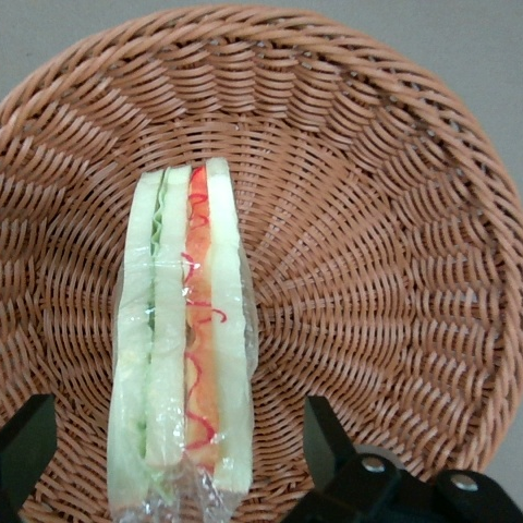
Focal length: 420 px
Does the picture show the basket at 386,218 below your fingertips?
No.
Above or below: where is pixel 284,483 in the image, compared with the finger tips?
In the image, pixel 284,483 is below the finger tips.
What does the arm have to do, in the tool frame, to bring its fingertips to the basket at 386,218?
You'd move 4.2 in to the right, 2.6 in up and 3.2 in forward.
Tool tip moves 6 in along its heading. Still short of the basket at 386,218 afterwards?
no
